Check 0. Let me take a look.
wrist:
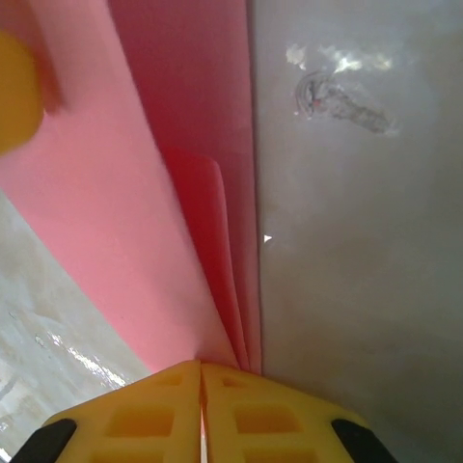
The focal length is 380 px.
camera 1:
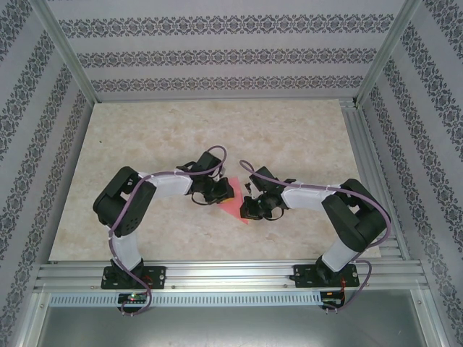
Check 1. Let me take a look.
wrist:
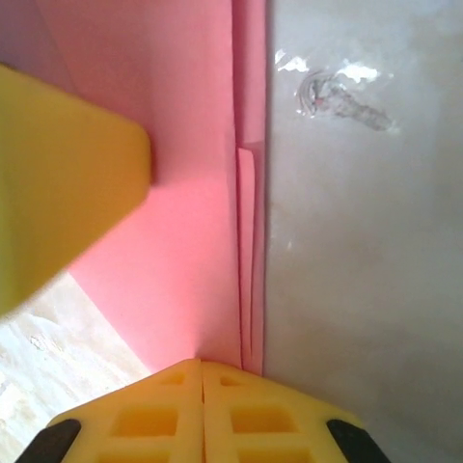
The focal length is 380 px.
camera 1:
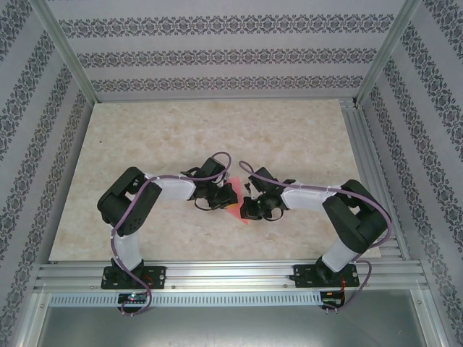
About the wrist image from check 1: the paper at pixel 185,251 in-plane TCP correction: 0.2 in left, 1.4 in up
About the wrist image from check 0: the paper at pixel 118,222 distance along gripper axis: 0.4 in
